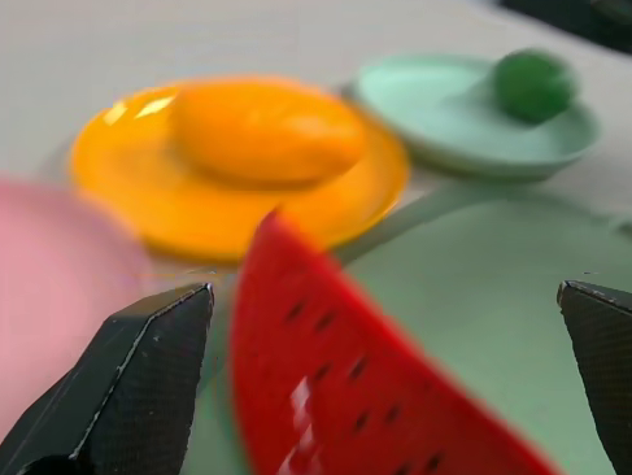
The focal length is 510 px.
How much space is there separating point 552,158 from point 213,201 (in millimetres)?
226

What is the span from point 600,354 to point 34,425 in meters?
0.085

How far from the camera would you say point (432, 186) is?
33.2 cm

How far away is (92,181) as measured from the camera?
0.928 ft

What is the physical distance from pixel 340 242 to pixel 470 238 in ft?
0.259

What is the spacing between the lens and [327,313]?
5.70 inches

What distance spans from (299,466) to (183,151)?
0.716 ft

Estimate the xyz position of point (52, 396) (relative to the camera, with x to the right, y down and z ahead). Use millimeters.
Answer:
(-32, 20, 64)

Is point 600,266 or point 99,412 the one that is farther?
point 600,266

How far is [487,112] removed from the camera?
0.422 metres

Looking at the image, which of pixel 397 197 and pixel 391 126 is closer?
pixel 397 197

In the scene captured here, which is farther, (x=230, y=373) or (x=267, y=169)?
(x=267, y=169)

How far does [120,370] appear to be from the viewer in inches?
2.58

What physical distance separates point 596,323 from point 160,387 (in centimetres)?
7.3

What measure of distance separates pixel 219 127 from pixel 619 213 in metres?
0.261

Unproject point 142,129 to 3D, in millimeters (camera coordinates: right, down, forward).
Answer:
(-114, -71, 344)

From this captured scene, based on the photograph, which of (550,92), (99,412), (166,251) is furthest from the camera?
(550,92)

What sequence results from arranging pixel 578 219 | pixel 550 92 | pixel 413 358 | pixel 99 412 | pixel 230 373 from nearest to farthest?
pixel 99 412 → pixel 413 358 → pixel 230 373 → pixel 578 219 → pixel 550 92

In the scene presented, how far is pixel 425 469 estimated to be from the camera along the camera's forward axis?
11.5 centimetres

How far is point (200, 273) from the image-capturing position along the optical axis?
0.813 feet

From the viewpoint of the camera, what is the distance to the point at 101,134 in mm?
322

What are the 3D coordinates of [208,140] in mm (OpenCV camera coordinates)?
(-60, -54, 294)

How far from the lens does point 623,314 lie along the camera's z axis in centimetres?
7.7
